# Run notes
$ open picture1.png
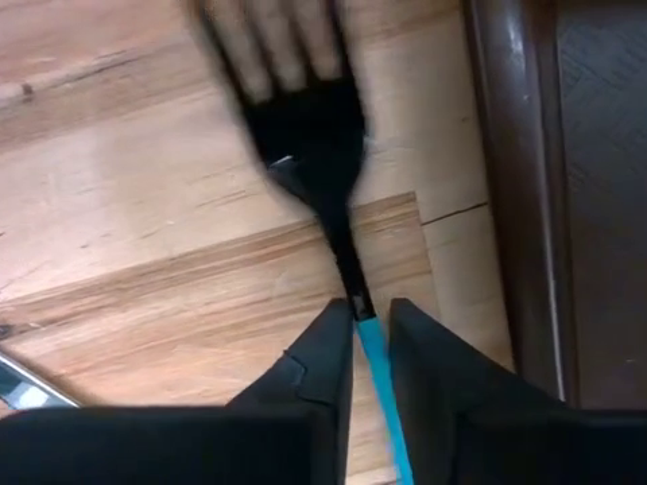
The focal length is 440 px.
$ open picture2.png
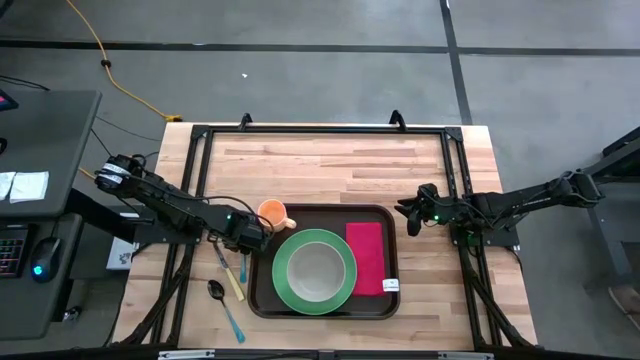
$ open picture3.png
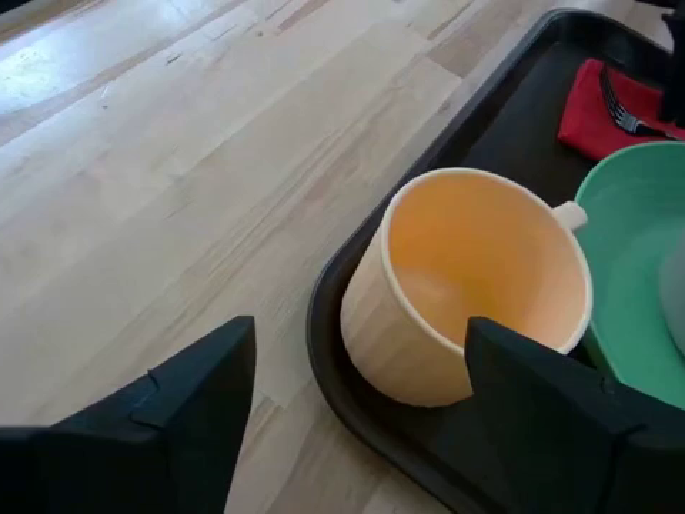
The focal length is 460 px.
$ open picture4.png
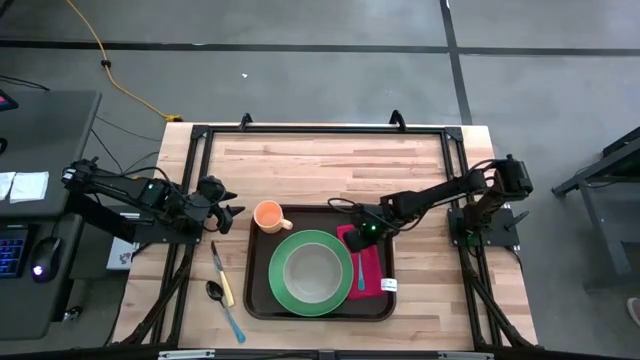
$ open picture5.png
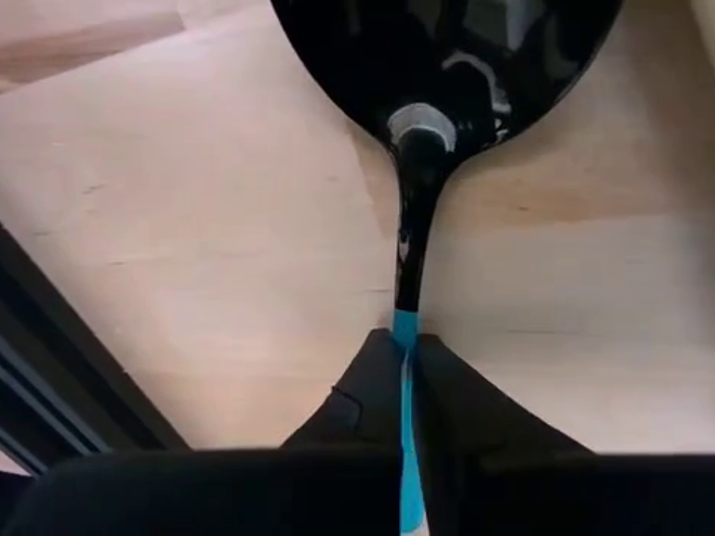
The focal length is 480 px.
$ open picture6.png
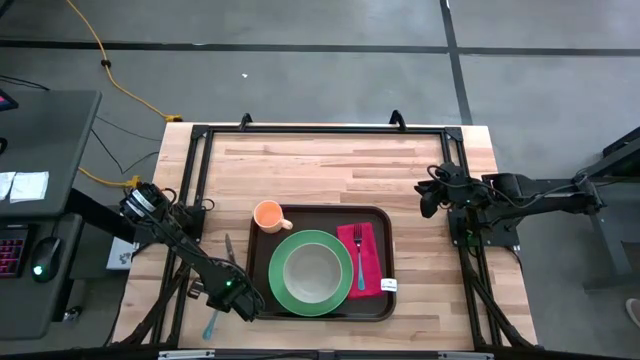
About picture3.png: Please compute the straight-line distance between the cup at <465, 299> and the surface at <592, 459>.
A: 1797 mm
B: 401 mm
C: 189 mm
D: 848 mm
C: 189 mm
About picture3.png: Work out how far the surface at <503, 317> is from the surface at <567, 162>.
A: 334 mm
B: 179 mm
B: 179 mm
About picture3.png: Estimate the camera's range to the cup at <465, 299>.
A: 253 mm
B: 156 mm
A: 253 mm
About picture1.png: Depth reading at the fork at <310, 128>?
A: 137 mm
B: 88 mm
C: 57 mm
B: 88 mm
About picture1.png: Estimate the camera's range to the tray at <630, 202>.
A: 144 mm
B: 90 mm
B: 90 mm
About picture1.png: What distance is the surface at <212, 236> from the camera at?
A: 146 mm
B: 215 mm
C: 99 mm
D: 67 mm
C: 99 mm
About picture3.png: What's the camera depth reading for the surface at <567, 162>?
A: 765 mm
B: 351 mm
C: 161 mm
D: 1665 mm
B: 351 mm
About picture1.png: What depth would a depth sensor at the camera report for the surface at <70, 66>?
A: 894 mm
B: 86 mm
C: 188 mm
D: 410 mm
B: 86 mm
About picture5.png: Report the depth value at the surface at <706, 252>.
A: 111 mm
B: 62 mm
B: 62 mm
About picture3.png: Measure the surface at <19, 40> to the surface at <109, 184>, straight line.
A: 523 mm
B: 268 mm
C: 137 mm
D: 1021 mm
C: 137 mm
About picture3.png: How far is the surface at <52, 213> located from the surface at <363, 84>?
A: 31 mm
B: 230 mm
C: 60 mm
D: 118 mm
B: 230 mm
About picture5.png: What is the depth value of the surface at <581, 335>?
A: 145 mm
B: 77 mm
B: 77 mm
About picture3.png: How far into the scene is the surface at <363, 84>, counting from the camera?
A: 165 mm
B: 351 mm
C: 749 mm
B: 351 mm
